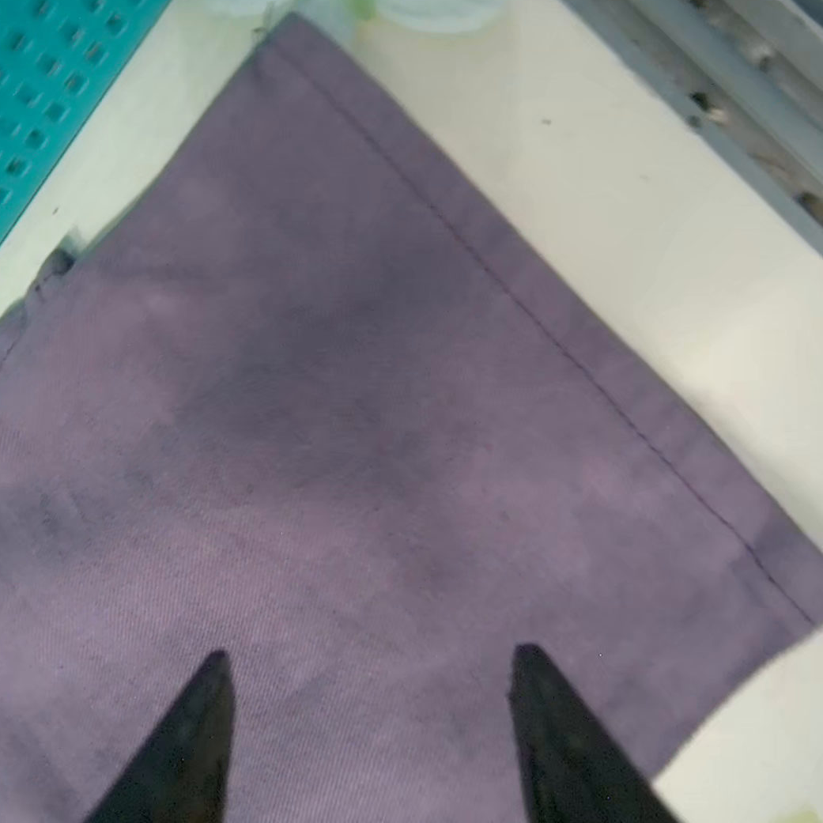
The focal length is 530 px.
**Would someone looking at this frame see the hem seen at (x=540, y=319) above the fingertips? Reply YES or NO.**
YES

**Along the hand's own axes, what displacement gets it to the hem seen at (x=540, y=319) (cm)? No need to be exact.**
Right by 5 cm / up by 3 cm / forward by 9 cm

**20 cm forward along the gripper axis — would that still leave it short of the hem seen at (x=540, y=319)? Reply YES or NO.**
NO

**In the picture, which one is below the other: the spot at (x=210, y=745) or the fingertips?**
The spot at (x=210, y=745)

